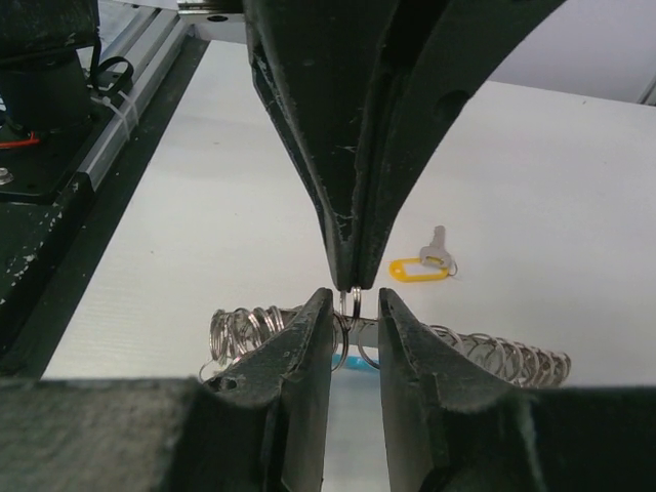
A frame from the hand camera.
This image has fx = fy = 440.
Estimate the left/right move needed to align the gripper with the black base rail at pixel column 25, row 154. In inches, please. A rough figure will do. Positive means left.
+10
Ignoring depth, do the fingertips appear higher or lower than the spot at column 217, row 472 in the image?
Higher
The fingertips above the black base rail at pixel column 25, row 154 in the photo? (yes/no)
No
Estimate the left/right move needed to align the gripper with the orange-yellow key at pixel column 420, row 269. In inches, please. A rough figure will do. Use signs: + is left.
-2
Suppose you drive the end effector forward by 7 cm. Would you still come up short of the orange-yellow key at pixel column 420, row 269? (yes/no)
Yes
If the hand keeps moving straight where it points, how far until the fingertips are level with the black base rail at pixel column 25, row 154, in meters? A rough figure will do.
0.20
